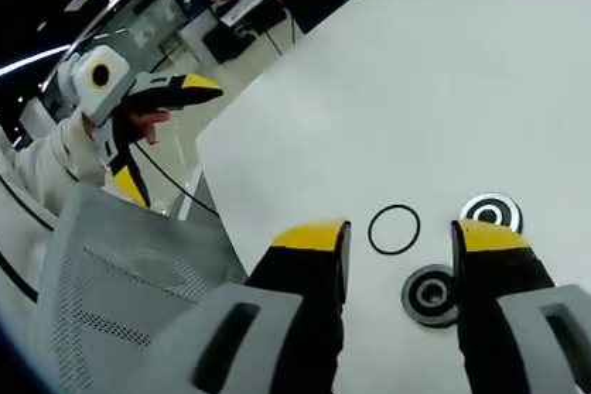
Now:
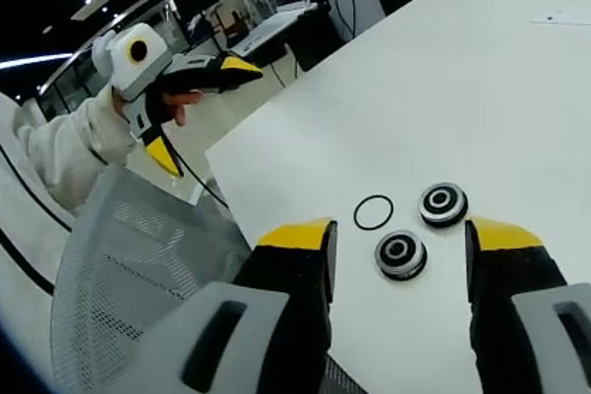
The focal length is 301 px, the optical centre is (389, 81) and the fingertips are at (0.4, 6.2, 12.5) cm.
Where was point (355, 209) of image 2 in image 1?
[371, 222]
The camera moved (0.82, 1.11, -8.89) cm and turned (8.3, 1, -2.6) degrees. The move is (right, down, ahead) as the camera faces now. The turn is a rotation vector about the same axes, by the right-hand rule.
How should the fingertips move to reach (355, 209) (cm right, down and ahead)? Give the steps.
Same point in image 1: (371, 222)
Lens distortion: small
Corrected for the turn = (371, 222) rotated by (-8.3, -1, 2.6) degrees = (356, 279)
Disparity in y = 279 − 209 = 70 px
Pixels from centre = 279 − 81 = 198 px
Depth = (focal length × move down − pixels from centre × move ahead) ÷ disparity = (301 × 1.11 − 198 × (-8.89)) ÷ 70 = (334.11 − (-1760.22)) ÷ 70 = 2094.33 ÷ 70 = 29.9 cm
Right of the camera ≈ -3.6 cm
Down from the camera ≈ 13.7 cm
Offset = (right, down, depth) − fingertips = (-3.6, 13.7, 29.9) − (0.4, 6.2, 12.5) = (-4.0, 7.5, 17.4) cm
Between the fingers? no
